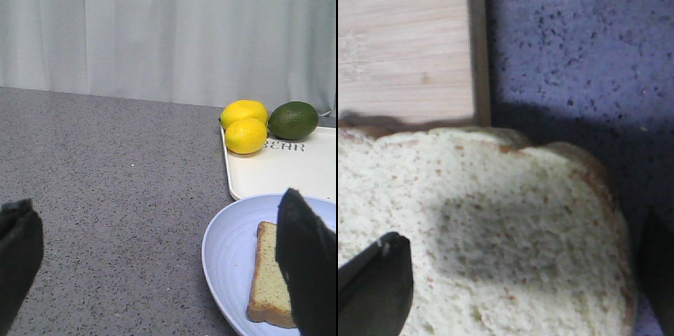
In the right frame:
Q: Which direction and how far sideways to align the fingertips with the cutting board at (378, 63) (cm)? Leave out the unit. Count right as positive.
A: -6.7
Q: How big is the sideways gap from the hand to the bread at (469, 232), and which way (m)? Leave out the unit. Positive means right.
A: -0.022
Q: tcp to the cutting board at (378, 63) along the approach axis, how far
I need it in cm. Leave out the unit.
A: 6.7
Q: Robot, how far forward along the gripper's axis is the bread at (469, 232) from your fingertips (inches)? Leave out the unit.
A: 1.0
